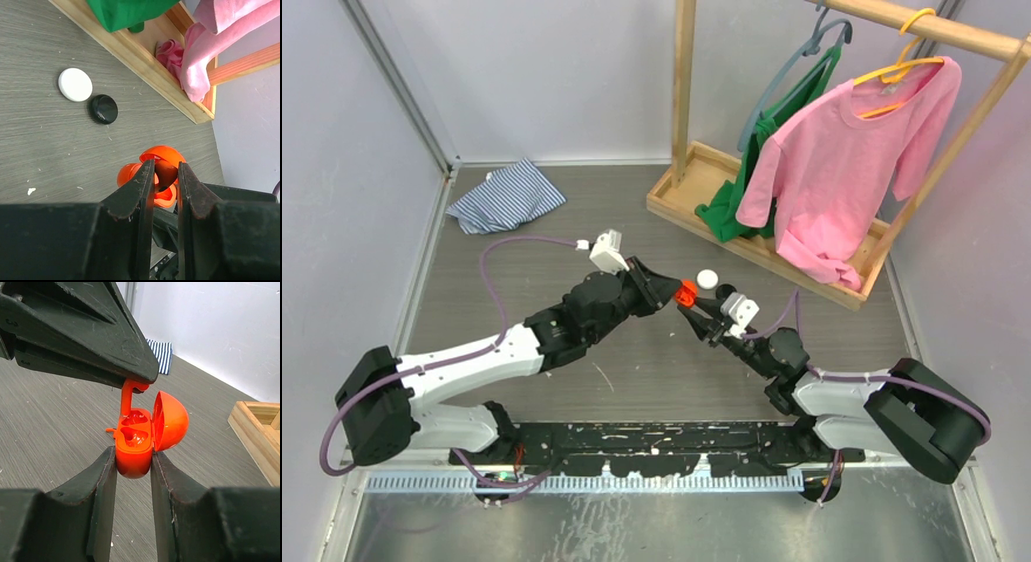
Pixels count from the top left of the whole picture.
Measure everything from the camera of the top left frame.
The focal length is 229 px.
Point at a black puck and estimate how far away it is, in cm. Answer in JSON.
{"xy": [104, 109], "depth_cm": 35.8}
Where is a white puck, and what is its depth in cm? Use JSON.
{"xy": [75, 84], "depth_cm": 32.9}
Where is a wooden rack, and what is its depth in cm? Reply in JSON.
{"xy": [150, 64], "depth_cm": 42.5}
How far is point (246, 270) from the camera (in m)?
0.029
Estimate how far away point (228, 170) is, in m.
0.715
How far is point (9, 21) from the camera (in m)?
0.288
